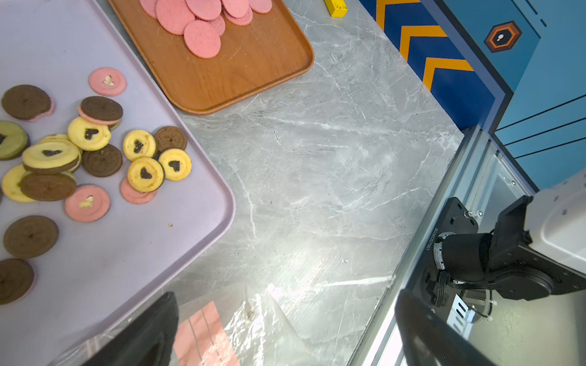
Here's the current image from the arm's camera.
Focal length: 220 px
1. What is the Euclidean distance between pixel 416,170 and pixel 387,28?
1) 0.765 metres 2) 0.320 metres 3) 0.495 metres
2
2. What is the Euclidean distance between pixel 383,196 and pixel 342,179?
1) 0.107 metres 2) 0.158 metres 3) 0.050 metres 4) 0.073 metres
4
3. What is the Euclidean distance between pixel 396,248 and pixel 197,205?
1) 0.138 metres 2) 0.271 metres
2
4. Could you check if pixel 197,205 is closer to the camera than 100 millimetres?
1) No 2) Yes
1
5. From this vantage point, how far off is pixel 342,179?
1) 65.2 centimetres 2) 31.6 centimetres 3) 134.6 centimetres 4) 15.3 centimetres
2
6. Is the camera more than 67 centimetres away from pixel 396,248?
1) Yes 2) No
2
